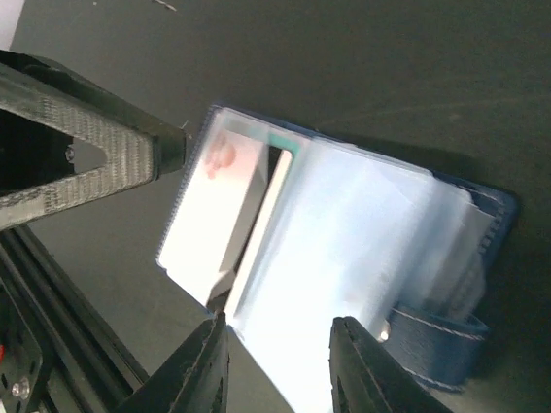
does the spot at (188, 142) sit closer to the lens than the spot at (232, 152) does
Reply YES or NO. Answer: NO
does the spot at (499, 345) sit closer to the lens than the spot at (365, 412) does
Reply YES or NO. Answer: NO
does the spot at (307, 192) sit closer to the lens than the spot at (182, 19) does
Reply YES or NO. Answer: YES
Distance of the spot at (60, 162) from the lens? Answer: about 16.3 centimetres
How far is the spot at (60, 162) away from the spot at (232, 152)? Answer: about 7.8 centimetres
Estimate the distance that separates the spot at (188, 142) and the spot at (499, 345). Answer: about 18.4 centimetres
